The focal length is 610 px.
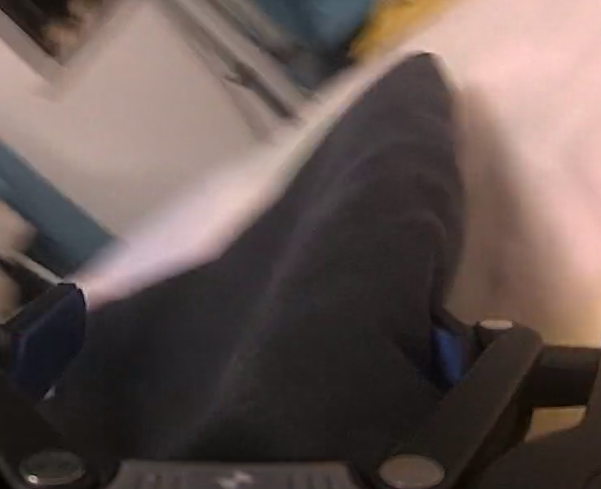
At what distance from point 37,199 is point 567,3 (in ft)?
5.935

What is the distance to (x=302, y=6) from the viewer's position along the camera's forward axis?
1.276 meters

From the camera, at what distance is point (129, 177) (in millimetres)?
1803

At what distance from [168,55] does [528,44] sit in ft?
4.515

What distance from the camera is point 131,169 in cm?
178.3

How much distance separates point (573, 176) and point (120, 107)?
5.248 ft

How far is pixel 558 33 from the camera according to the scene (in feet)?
0.924

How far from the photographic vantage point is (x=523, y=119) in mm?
263

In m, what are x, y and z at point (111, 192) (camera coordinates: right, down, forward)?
(-0.596, -0.158, 1.856)

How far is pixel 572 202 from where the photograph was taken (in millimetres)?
213

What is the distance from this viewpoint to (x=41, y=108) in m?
1.687

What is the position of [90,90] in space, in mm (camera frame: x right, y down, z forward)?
(-601, -434, 1627)

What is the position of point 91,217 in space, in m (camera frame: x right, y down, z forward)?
(-0.690, -0.080, 1.937)

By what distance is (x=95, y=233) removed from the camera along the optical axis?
6.361ft

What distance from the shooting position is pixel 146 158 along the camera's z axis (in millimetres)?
1752
